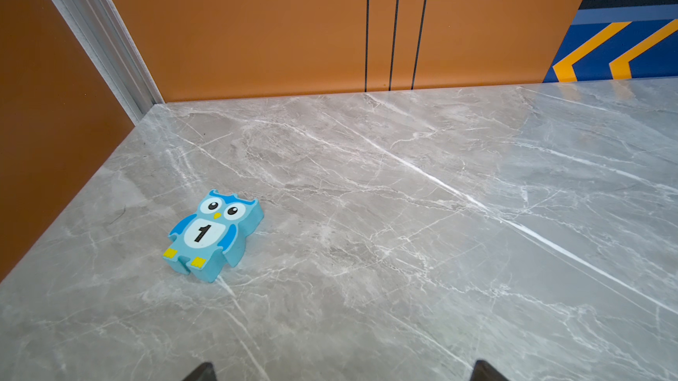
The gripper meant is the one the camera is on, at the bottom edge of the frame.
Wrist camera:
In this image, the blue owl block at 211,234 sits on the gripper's left.
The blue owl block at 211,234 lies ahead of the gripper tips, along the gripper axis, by 10.8 cm.
